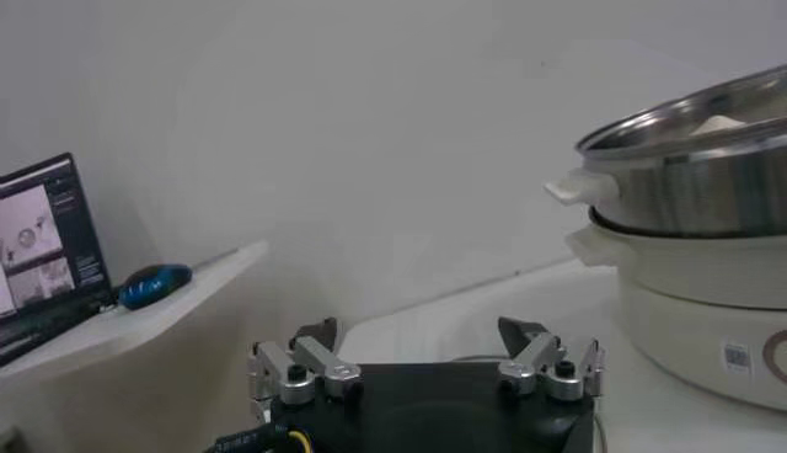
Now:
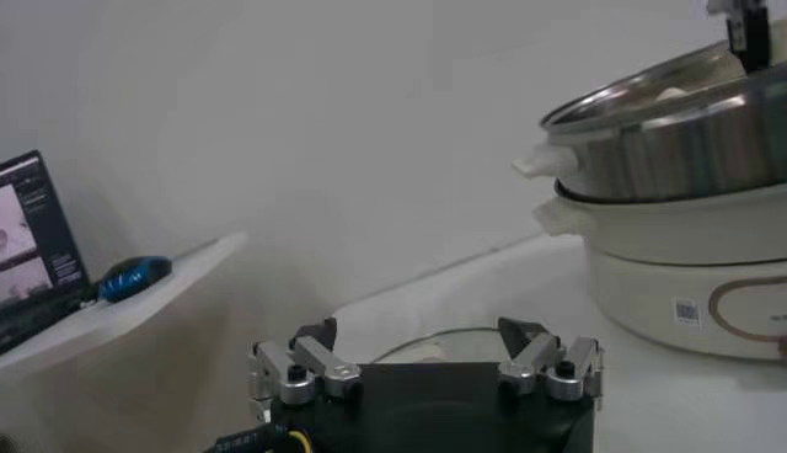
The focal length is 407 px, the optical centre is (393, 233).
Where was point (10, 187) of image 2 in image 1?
[41, 188]
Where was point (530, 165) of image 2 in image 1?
[566, 191]
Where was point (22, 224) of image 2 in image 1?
[50, 224]
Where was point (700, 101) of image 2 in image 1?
[757, 134]
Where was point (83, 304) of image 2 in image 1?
[102, 308]
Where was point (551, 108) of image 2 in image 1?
[588, 132]
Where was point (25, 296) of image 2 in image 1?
[48, 295]
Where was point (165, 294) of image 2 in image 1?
[184, 305]
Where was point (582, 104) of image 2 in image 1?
[621, 127]
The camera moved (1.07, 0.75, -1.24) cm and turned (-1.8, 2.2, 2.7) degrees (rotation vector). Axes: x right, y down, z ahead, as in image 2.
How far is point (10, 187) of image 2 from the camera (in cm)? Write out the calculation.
In image 1: (41, 188)
Lens distortion: small
With the camera's turn undone = (41, 188) rotated by (1.8, -2.2, -2.7) degrees = (9, 191)
Shift in y = 191 - 187 = 4 px, too small to triangulate
Depth ≈ 68.0 cm
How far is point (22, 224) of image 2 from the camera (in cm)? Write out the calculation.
In image 1: (50, 224)
Lens distortion: small
With the camera's turn undone = (50, 224) rotated by (1.8, -2.2, -2.7) degrees = (22, 228)
Shift in y = 228 - 224 = 4 px, too small to triangulate
Depth ≈ 68.0 cm
